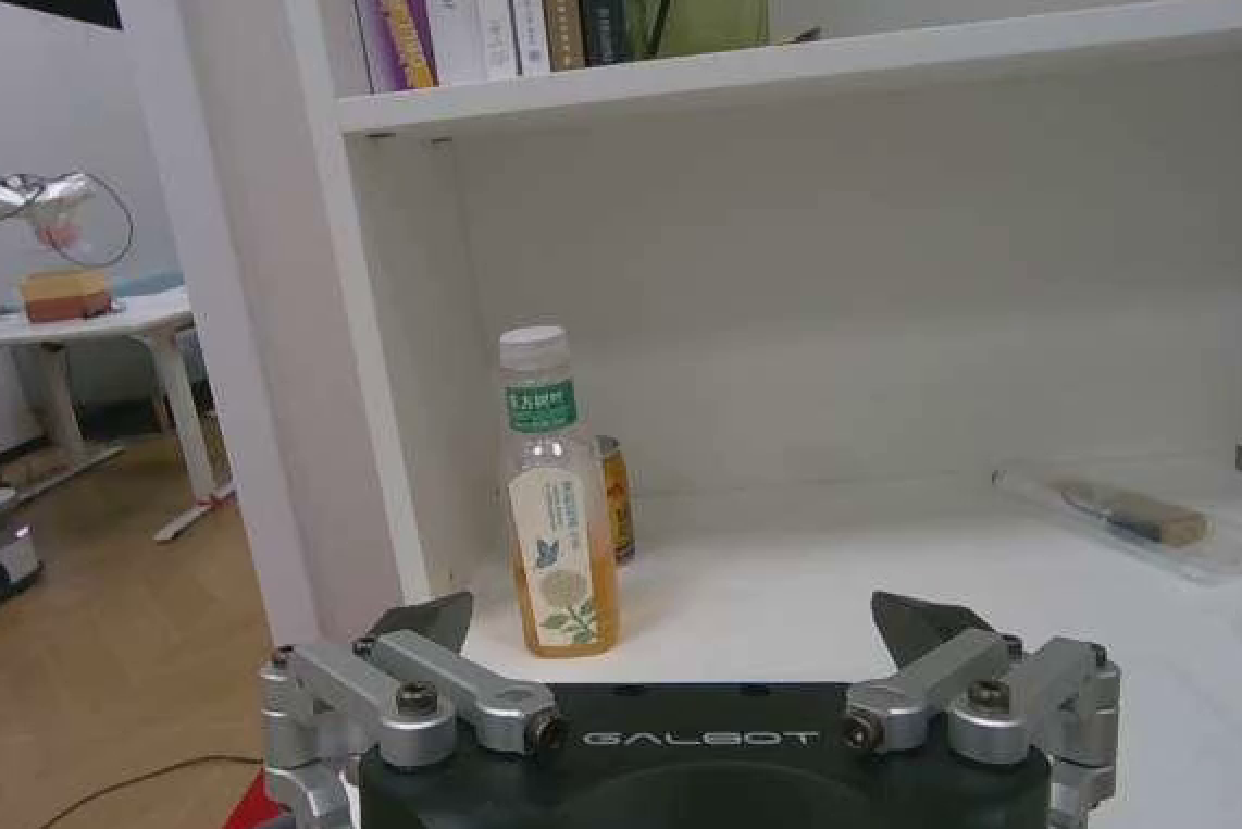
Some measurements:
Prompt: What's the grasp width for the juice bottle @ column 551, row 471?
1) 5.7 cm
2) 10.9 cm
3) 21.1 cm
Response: 1

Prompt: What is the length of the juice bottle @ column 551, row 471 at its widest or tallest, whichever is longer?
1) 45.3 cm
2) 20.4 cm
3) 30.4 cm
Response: 2

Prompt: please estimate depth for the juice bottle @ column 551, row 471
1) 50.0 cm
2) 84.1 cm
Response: 1

